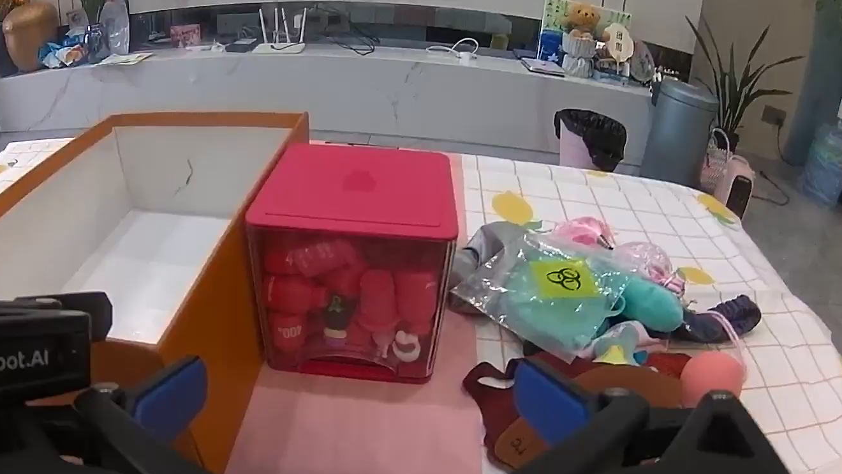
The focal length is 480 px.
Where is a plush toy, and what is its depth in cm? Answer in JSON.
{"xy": [584, 16], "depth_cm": 154.6}
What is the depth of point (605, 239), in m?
0.402
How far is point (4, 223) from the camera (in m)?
0.294
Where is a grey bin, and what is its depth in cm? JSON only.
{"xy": [683, 108], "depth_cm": 133.9}
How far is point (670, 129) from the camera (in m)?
1.411
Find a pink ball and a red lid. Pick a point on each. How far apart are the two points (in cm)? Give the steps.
Pink ball: pixel (712, 370), depth ≈ 25.9 cm
Red lid: pixel (386, 192), depth ≈ 28.3 cm
Difference in the image plane ≈ 25.9 cm
Depth difference = 28.3 - 25.9 = 2.4 cm
Straight-line distance = √(difference in the image plane² + depth difference²) = √(25.9² + 2.4²) = 26.0 cm
